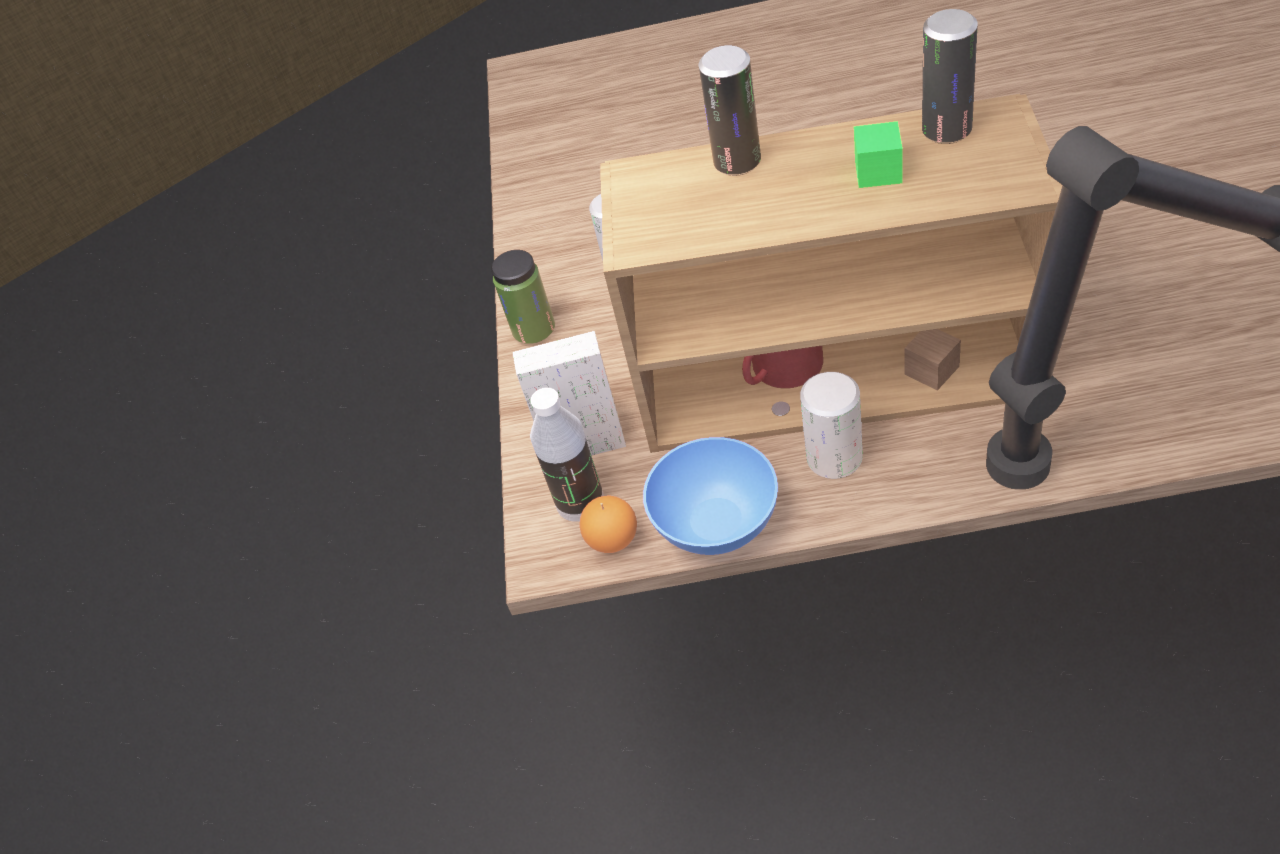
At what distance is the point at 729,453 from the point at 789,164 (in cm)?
33.8

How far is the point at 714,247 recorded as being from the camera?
1.253m

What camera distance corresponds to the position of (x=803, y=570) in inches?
90.28

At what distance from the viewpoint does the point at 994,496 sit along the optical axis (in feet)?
4.474

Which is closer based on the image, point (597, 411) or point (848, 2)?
point (597, 411)

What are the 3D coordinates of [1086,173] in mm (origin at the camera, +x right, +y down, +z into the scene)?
(393, -223, 1059)

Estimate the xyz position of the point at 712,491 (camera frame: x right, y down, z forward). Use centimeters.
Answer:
(8.6, 7.6, 142.7)

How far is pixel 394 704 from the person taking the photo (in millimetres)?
2256

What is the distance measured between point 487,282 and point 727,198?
5.715 ft

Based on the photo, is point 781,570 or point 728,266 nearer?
point 728,266

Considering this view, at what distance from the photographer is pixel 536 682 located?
2236mm

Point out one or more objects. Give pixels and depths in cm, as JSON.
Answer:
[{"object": "cube", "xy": [878, 154], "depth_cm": 124.0}, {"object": "jar", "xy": [522, 296], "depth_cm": 157.2}]

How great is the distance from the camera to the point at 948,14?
3.992 ft

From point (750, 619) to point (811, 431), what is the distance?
95.1 centimetres

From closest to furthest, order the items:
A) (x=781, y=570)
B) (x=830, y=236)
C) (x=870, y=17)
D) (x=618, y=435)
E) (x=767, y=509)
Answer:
(x=830, y=236) < (x=767, y=509) < (x=618, y=435) < (x=870, y=17) < (x=781, y=570)

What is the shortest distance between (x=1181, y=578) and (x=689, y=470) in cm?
118.3

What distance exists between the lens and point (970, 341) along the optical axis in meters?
1.502

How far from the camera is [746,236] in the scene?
125.5cm
